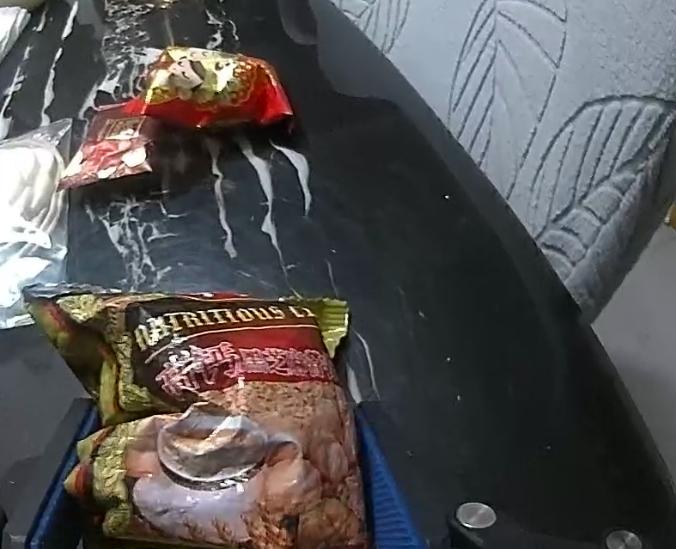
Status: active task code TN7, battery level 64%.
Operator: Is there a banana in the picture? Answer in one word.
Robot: No
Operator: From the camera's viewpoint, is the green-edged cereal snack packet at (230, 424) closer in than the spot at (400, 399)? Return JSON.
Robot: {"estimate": true}
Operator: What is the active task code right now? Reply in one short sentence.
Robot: The active task code is TN7.
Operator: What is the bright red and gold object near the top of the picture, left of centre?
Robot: A shiny snack packet
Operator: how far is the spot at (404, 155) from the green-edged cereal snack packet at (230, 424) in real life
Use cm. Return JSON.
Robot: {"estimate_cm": 13.9}
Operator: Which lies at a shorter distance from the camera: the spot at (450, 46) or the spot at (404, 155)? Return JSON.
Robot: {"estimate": "spot at (404, 155)"}
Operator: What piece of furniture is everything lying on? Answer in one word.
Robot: Table
